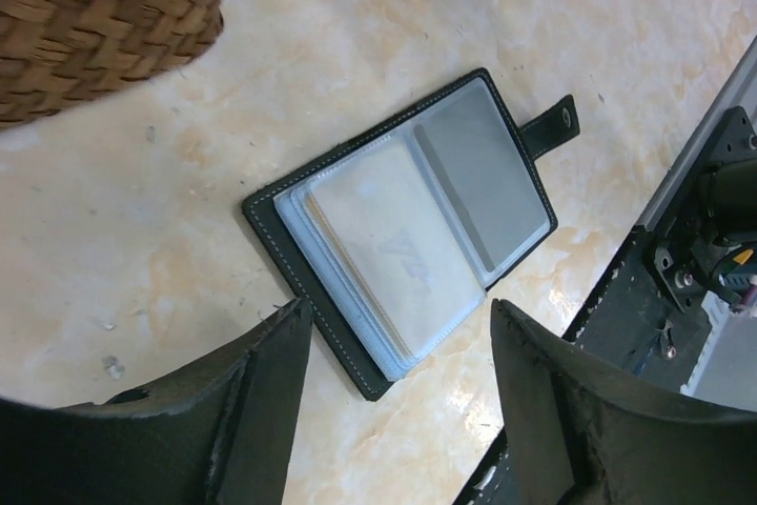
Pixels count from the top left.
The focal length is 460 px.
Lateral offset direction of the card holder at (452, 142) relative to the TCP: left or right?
right
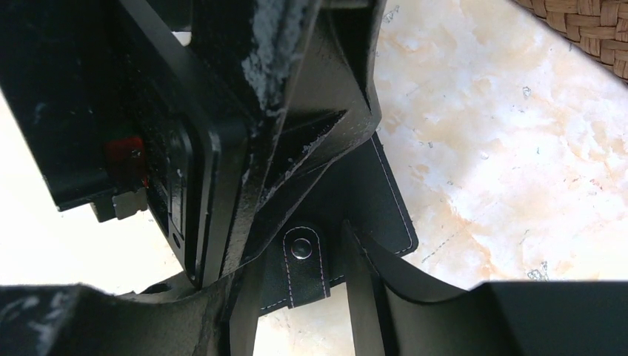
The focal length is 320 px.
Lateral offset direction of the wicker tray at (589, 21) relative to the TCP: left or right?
right
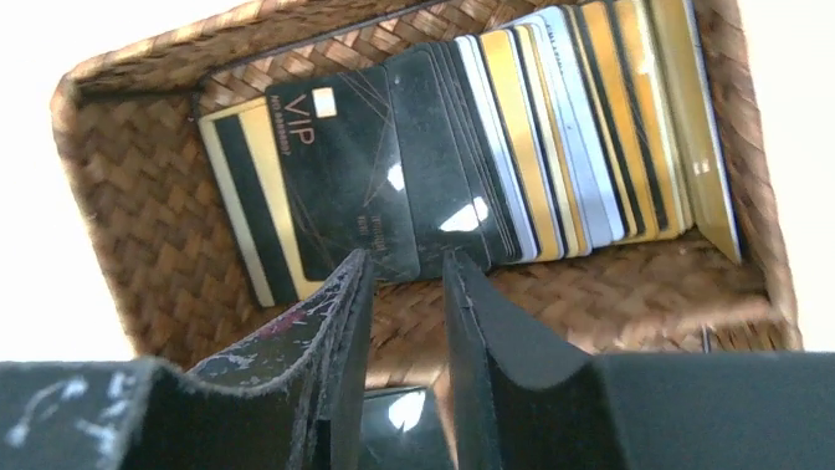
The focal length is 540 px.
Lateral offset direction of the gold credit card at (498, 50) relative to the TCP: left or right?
right
